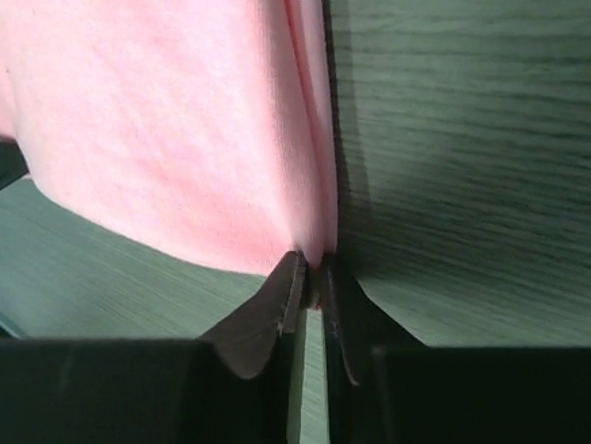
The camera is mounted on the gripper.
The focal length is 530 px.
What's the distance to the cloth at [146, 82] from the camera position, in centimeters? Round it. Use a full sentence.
The camera sees the cloth at [146, 82] at a depth of 15cm.
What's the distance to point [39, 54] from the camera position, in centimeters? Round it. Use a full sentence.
The camera sees point [39, 54] at a depth of 19cm.
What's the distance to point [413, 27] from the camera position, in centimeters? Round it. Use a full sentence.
The camera sees point [413, 27] at a depth of 10cm.
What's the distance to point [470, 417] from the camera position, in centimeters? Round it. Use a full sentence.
The camera sees point [470, 417] at a depth of 3cm.
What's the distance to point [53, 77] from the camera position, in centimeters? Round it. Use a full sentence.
The camera sees point [53, 77] at a depth of 19cm.
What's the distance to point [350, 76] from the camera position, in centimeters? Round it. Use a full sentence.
The camera sees point [350, 76] at a depth of 11cm.
